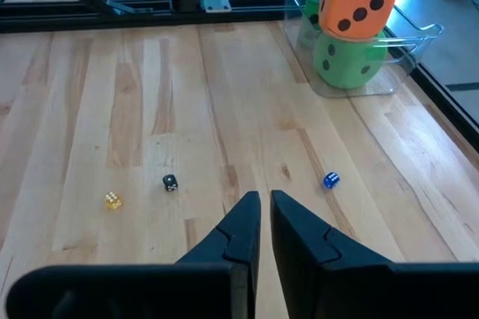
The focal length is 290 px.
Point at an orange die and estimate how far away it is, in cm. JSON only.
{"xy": [354, 19], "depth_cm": 36.9}
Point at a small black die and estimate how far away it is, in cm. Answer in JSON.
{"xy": [170, 182], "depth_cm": 32.6}
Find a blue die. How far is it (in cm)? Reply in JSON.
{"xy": [332, 177], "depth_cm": 34.1}
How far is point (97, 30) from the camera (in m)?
0.532
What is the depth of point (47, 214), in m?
0.303
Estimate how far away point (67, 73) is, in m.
0.450
